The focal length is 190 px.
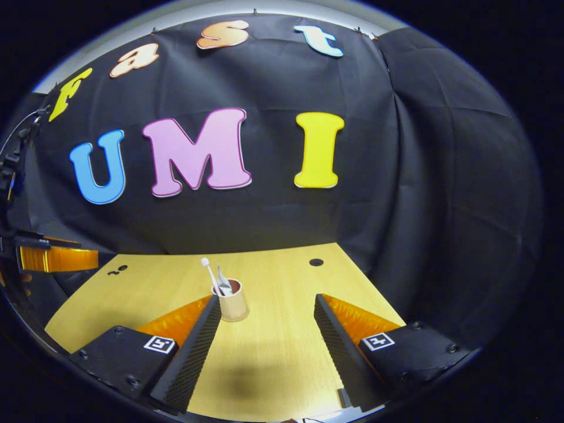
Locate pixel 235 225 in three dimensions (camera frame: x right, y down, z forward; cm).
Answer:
(-16.6, 5.9, 66.7)

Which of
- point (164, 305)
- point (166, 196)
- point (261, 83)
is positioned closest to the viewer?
point (164, 305)

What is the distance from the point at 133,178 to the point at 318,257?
2.470ft

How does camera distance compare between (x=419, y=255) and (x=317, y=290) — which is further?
(x=419, y=255)

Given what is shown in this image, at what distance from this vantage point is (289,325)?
0.366 m

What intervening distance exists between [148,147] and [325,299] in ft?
2.197

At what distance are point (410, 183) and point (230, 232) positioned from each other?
726mm

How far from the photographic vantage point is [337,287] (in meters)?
0.491

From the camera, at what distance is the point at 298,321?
1.244ft

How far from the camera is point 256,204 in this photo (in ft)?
2.101

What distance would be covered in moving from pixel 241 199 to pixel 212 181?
0.387 feet

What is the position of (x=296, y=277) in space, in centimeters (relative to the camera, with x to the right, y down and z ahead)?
(4.9, 23.3, 56.4)

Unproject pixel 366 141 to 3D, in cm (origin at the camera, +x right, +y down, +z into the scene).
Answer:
(31.7, -29.4, 60.8)

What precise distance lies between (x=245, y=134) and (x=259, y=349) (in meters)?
0.653

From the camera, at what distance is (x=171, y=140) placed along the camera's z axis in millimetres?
490

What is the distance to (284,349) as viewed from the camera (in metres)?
0.293

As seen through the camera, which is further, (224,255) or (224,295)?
(224,255)

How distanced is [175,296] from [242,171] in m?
0.502

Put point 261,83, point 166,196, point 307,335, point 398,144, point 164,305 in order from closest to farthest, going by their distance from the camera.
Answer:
point 307,335
point 164,305
point 261,83
point 166,196
point 398,144

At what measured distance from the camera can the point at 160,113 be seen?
1.443 ft

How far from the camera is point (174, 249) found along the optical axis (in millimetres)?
682

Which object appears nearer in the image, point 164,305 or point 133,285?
point 164,305

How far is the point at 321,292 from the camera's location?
18.87 inches
